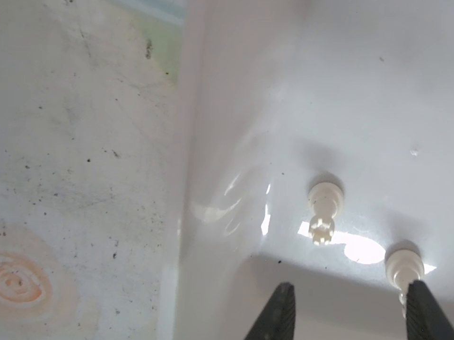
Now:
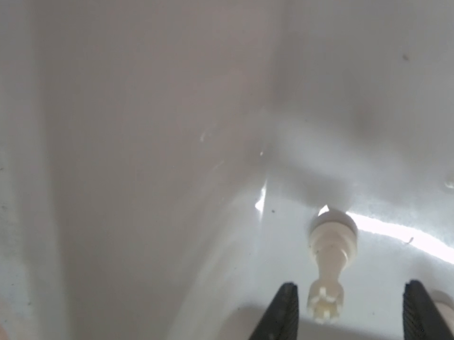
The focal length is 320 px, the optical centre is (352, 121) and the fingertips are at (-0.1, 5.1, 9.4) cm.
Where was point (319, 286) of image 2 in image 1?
[317, 219]
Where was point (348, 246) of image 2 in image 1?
[337, 198]
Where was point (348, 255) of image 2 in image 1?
[338, 203]
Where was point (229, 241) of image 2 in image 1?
[248, 195]
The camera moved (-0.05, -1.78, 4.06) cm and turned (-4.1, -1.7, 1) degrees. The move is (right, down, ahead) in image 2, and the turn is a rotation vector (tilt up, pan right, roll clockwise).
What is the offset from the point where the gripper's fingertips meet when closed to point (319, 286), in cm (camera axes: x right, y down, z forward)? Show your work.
Match in image 1: (317, 219)
Lens distortion: small
Without the rotation = (317, 219) rotated by (4.1, 1.7, -1) degrees = (329, 195)
Disparity in y = 195 - 286 = -91 px
Pixels from centre = 195 - 121 = 74 px
Depth = (focal length · move down - pixels from centre · move ahead) / disparity = (320 · (-1.78) - 74 · 4.06) / (-91) = (-569.6 - 300.44) / (-91) = -870.04 / (-91) = 9.6 cm
Right of the camera ≈ -1.0 cm
Down from the camera ≈ 4.6 cm
From the fingertips = (right, down, depth) - fingertips = (-1.0, 4.6, 9.6) - (-0.1, 5.1, 9.4) = (-0.9, -0.5, 0.2) cm
Between the fingers? yes
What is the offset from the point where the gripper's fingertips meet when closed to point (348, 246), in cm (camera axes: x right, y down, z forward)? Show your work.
Match in image 1: (337, 198)
Lens distortion: small
Without the rotation = (337, 198) rotated by (4.1, 1.7, -1) degrees = (348, 174)
Disparity in y = 174 - 246 = -72 px
Pixels from centre = 174 - 121 = 53 px
Depth = (focal length · move down - pixels from centre · move ahead) / disparity = (320 · (-1.78) - 53 · 4.06) / (-72) = (-569.6 - 215.18) / (-72) = -784.78 / (-72) = 10.9 cm
Right of the camera ≈ -0.2 cm
Down from the camera ≈ 4.0 cm
From the fingertips = (right, down, depth) - fingertips = (-0.2, 4.0, 10.9) - (-0.1, 5.1, 9.4) = (-0.1, -1.1, 1.5) cm
Between the fingers? no
